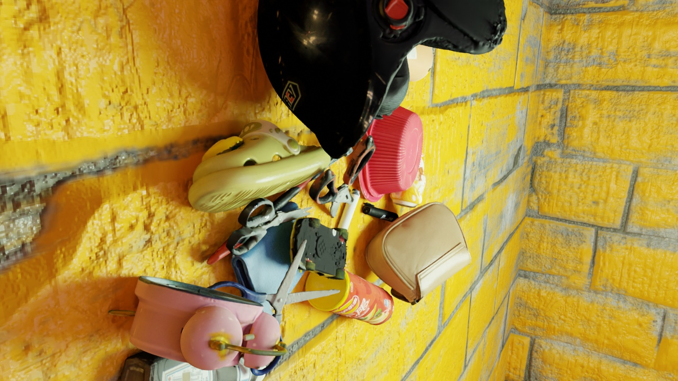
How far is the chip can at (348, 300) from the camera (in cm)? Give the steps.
Opposite edges: (305, 283), (393, 306)
Physical size across the line of sight: about 15.0 cm
Size in the image = sqrt((393 - 305)^2 + (306 - 283)^2) = 91 px
Focal length: about 490 px
Depth = focal length * physical size / size in the image = 490 * 15.0 / 91 = 80.8 cm
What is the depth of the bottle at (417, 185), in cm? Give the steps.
Opposite edges: (423, 163), (391, 200)
Physical size across the line of sight: about 9.5 cm
Size in the image = sqrt((423 - 391)^2 + (200 - 163)^2) = 49 px
Depth = focal length * physical size / size in the image = 490 * 9.5 / 49 = 95.0 cm
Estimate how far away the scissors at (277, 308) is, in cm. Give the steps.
Opposite edges: (211, 289), (306, 240)
Physical size across the line of sight: about 12.3 cm
Size in the image = sqrt((306 - 211)^2 + (289 - 240)^2) = 107 px
Depth = focal length * physical size / size in the image = 490 * 12.3 / 107 = 56.3 cm
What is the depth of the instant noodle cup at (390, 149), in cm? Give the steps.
Opposite edges: (398, 106), (379, 198)
Physical size across the line of sight: about 16.3 cm
Size in the image = sqrt((398 - 379)^2 + (198 - 106)^2) = 94 px
Depth = focal length * physical size / size in the image = 490 * 16.3 / 94 = 85.0 cm
